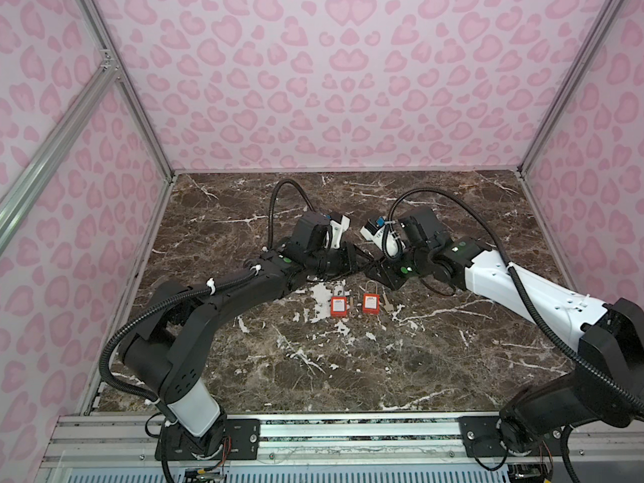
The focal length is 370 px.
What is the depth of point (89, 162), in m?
0.892
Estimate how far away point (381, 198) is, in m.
1.154
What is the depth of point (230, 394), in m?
0.807
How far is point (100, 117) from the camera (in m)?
0.934
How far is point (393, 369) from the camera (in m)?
0.837
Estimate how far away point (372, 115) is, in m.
1.111
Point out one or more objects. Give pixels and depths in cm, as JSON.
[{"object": "aluminium base rail", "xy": [368, 441], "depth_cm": 75.9}]
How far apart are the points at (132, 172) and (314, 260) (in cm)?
66.8
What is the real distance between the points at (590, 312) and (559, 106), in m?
0.784
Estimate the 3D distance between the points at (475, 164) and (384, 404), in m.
0.816
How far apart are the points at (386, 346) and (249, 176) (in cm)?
67.3
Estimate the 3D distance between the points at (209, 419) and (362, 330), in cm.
39.0
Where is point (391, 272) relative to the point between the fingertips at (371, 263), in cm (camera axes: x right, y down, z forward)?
2.8, 0.1, -10.9
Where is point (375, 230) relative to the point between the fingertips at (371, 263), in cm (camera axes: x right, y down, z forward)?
-0.4, -8.2, -10.2
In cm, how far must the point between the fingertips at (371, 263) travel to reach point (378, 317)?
15.7
